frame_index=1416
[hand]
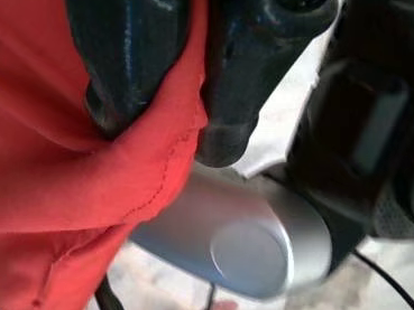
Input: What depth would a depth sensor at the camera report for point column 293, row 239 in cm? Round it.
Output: Around 29 centimeters
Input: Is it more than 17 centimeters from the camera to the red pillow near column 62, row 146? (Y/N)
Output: N
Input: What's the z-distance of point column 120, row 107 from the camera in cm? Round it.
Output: Around 7 centimeters
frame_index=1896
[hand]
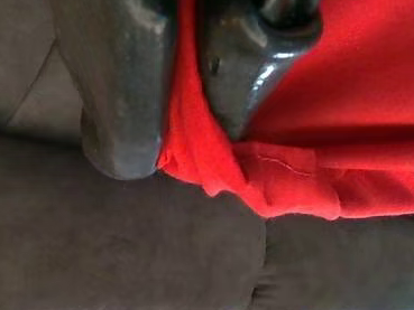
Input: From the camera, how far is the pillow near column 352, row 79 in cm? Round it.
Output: Around 10 centimeters
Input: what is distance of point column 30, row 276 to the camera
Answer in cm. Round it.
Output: Around 44 centimeters
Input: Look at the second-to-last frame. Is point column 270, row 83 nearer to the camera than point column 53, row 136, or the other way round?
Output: Point column 270, row 83
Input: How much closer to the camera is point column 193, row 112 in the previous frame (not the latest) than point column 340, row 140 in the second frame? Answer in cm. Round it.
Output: 3 centimeters
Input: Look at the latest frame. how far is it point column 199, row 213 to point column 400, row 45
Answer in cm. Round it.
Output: Around 51 centimeters
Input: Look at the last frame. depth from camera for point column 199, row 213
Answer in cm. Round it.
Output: Around 60 centimeters
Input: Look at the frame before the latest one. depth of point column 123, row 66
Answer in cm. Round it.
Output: Around 6 centimeters
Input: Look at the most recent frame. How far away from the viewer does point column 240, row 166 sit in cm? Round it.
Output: Around 8 centimeters
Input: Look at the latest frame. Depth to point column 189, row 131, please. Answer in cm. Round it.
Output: Around 7 centimeters
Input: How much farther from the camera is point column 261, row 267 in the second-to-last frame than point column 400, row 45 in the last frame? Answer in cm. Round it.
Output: 20 centimeters
